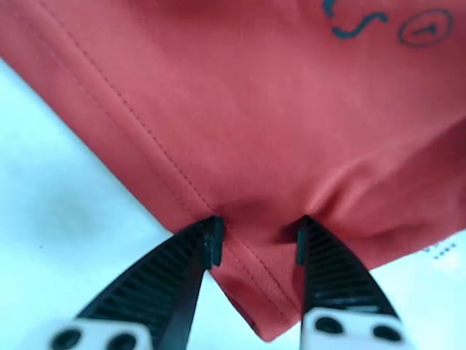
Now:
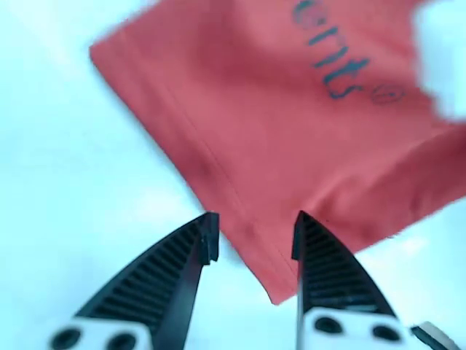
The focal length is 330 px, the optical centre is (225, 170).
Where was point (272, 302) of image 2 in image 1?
[263, 340]
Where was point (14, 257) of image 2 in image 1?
out of view
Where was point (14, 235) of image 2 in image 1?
out of view
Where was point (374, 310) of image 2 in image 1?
on the gripper
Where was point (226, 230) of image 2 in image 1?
hidden
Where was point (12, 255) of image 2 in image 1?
out of view
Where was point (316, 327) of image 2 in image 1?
on the gripper
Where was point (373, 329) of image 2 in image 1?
on the gripper
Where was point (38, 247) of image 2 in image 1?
out of view
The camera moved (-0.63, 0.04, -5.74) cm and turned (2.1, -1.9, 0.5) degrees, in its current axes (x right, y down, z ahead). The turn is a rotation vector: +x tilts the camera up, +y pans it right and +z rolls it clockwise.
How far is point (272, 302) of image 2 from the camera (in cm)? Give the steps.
In image 1: (263, 340)
Lens distortion: small
Corrected for the turn = (263, 340) rotated by (-2.1, 1.9, -0.5) degrees = (277, 356)
Disparity in y = 356 − 302 = 54 px
Pixels from centre = 356 − 170 = 186 px
Depth = (focal length × move down − pixels from centre × move ahead) ÷ disparity = (330 × 0.04 − 186 × (-5.74)) ÷ 54 = (13.2 − (-1067.64)) ÷ 54 = 1080.84 ÷ 54 = 20.0 cm
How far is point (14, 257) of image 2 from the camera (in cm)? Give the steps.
In image 1: out of view, so can't triangulate
Depth ≈ 18.2 cm
